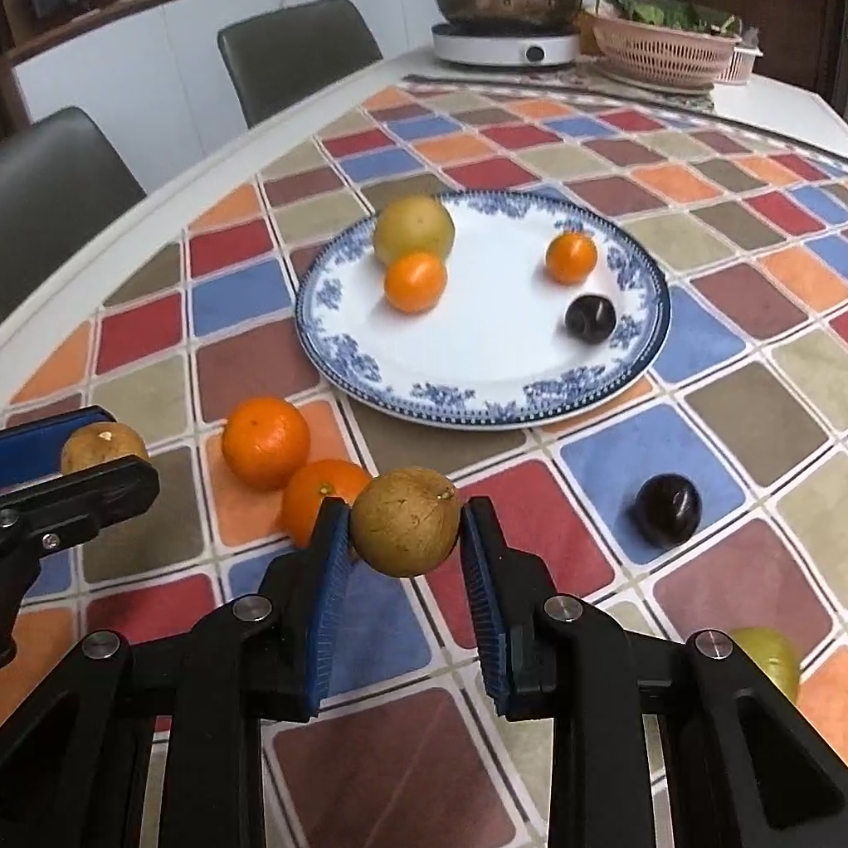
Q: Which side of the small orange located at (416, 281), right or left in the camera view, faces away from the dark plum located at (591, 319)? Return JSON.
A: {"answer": "left"}
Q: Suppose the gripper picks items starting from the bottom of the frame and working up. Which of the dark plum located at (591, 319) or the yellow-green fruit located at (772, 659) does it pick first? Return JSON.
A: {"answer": "the yellow-green fruit"}
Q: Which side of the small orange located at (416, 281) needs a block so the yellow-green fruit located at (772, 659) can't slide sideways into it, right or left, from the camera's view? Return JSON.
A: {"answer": "right"}
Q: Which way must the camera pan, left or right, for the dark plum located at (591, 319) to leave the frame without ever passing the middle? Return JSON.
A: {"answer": "left"}
